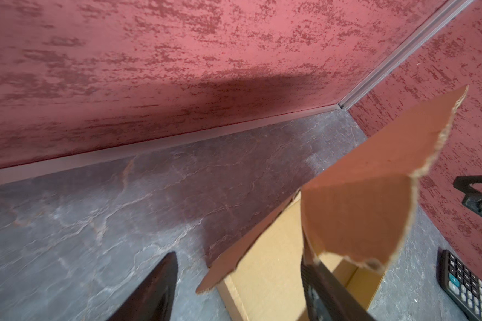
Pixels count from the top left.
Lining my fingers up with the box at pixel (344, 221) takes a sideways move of 4.1 cm right.
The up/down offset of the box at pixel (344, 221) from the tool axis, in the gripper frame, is 3.4 cm up.
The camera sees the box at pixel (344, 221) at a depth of 7.3 cm.
